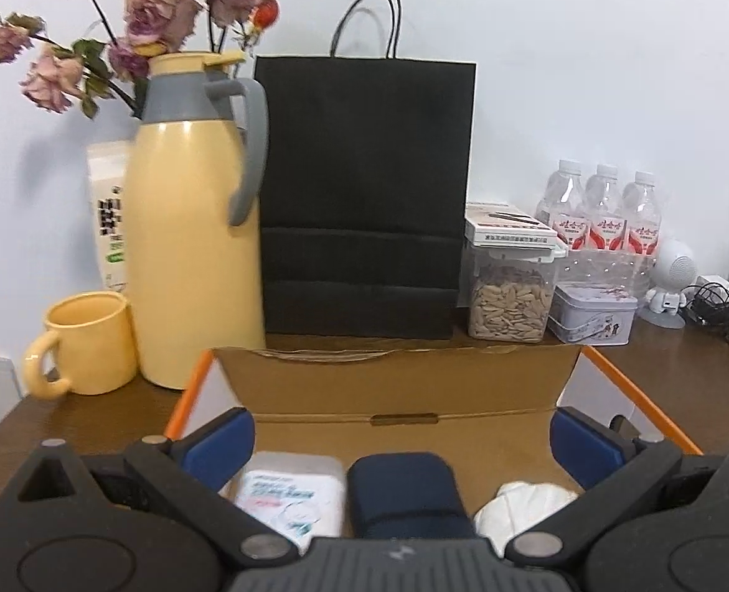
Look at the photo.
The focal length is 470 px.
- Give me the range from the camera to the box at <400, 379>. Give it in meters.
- 0.385 meters
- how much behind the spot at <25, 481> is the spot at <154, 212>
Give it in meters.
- 0.303 meters
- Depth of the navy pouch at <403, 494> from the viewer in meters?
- 0.273 meters
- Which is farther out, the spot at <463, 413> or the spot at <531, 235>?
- The spot at <531, 235>
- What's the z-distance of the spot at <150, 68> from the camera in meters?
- 0.361 meters
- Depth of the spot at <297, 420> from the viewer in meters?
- 0.387 meters
